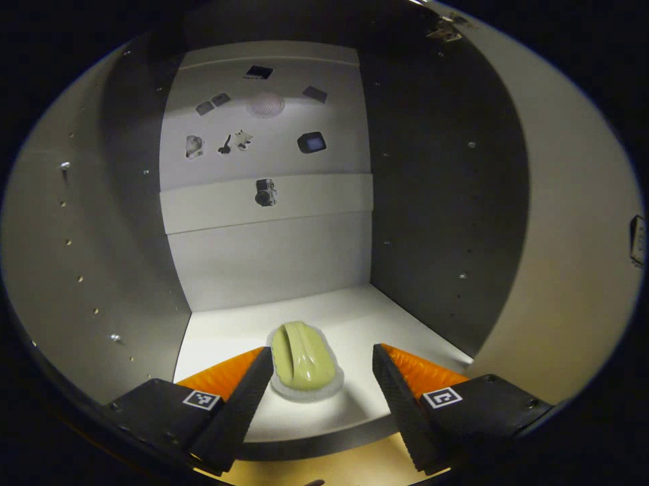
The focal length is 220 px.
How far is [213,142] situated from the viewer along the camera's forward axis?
0.919 ft

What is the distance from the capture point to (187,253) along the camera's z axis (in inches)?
11.95

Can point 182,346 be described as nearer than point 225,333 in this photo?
Yes

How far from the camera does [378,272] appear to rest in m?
0.400

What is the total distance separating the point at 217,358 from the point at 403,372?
9.60 inches

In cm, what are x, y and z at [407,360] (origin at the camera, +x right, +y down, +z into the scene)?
(5.2, 8.2, 10.9)

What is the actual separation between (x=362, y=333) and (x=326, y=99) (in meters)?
0.451

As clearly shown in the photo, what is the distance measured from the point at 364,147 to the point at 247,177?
0.708 ft

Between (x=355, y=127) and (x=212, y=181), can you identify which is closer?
(x=212, y=181)

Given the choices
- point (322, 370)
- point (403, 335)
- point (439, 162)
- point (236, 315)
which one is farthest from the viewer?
point (236, 315)

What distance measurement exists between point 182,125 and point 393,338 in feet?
1.626

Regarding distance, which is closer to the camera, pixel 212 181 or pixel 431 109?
pixel 431 109

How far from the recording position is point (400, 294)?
33.6 cm

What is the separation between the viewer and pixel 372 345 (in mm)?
252

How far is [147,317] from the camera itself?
0.170m

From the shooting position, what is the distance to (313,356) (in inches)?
7.78

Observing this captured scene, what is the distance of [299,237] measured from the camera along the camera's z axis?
36.2cm

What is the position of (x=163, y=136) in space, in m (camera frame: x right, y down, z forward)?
(-0.265, -0.202, 0.241)

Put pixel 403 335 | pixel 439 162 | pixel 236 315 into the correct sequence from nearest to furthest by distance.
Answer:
pixel 439 162 → pixel 403 335 → pixel 236 315

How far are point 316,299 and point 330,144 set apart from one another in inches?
12.47

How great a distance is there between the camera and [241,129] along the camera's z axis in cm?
28.9

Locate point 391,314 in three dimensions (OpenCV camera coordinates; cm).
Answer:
(10.7, 13.0, 31.8)

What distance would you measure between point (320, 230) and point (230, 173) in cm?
18.7
